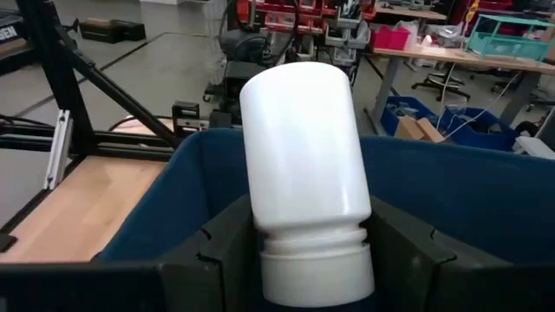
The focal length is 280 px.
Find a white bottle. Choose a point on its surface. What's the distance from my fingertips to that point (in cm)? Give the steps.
Where the fingertips would meet: pixel (305, 204), depth ~ 10.9 cm
White bottle: pixel (307, 177), depth ~ 8.2 cm
Forward = object depth - fingertip depth = 8.2 - 10.9 = -2.7 cm
Right of the fingertips ~ -0.2 cm
Down from the fingertips ~ -1.3 cm
Distance = sqrt(forward**2 + right**2 + down**2) = sqrt((-2.7)**2 + (-0.2)**2 + (-1.3)**2) = 3.0 cm
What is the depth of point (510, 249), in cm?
28.0
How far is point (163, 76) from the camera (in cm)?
305.5
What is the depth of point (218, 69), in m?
2.76
